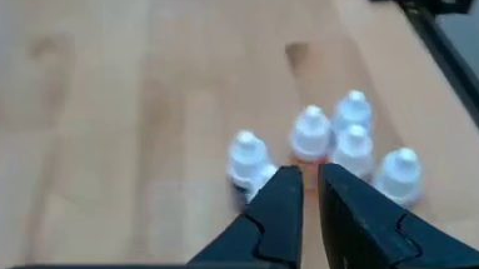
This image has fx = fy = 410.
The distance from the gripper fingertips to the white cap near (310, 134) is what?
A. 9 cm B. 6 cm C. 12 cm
B. 6 cm
